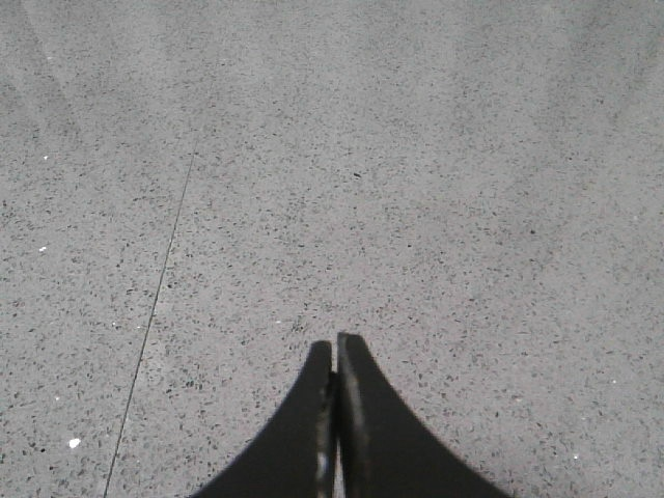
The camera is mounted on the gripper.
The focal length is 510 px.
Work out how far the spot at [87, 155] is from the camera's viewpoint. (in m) ~0.388 meters.
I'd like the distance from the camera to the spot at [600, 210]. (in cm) ~35.7 centimeters.
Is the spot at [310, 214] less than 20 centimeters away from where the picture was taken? No.
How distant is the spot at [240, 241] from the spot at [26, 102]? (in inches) ~9.7 inches.
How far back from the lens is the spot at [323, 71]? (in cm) ~46.9 centimeters.
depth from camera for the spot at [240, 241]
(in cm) ~33.5 centimeters.
